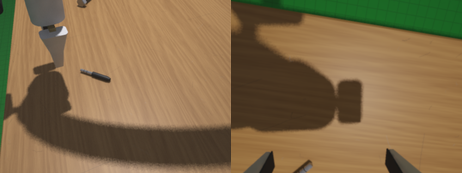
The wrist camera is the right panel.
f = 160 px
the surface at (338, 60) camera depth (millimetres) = 164
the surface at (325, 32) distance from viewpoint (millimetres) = 158
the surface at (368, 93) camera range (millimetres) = 176
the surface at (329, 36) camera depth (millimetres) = 159
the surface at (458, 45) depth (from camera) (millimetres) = 182
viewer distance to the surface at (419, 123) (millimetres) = 192
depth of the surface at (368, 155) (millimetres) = 190
